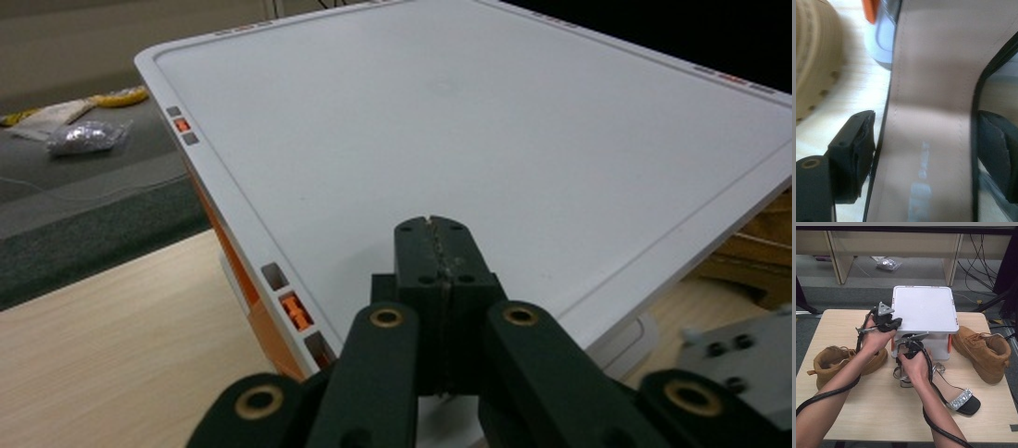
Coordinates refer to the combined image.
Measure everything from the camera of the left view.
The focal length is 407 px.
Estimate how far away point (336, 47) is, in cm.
23.0
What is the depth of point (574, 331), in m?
0.084
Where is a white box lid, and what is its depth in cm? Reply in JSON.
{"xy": [486, 140], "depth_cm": 16.4}
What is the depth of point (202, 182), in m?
0.142
